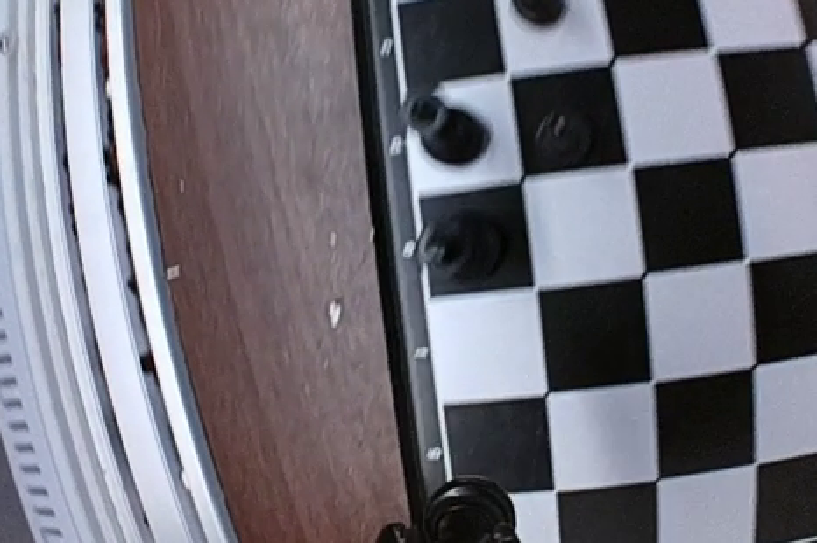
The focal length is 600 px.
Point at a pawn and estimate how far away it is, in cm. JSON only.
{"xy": [437, 119], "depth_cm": 13.7}
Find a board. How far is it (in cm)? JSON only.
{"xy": [717, 365], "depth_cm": 15.8}
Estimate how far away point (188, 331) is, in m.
0.211
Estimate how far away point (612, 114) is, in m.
0.166
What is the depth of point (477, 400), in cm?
17.2
